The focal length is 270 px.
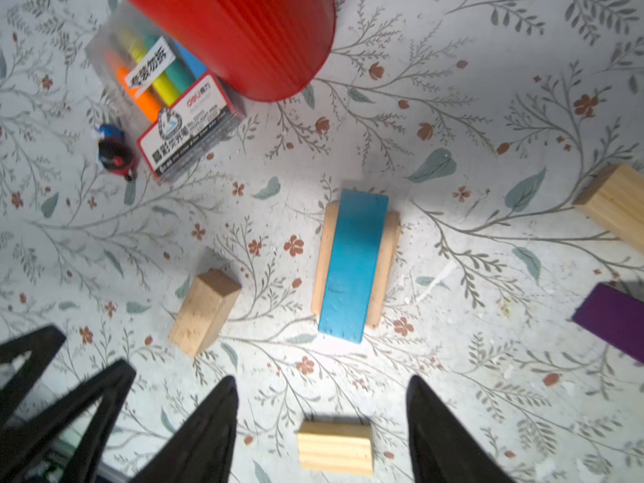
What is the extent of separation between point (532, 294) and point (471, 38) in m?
0.171

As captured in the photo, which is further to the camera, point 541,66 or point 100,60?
point 100,60

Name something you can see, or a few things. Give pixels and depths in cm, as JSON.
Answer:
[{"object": "purple block", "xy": [632, 324], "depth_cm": 16.0}, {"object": "teal-blue block", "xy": [352, 264], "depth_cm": 17.2}, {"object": "loose tan brick", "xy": [203, 311], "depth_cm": 22.1}]

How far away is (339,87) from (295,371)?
22.2cm

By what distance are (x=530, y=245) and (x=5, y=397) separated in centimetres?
33.1

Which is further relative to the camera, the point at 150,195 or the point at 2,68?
the point at 2,68

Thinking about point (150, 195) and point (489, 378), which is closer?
point (489, 378)

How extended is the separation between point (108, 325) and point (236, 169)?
210 millimetres

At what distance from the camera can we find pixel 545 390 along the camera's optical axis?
19.0cm

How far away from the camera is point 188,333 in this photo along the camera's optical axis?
0.226 metres

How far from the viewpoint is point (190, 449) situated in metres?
0.064

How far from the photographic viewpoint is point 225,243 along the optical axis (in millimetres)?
244

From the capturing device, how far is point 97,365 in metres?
0.294

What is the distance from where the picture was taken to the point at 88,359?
0.297 metres

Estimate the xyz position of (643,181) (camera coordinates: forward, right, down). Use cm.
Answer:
(15.6, 18.7, -3.3)

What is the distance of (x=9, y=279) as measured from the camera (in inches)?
12.55

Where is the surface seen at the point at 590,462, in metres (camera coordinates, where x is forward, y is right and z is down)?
(0.186, 0.183, 0.140)

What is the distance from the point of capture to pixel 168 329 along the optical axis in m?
0.267
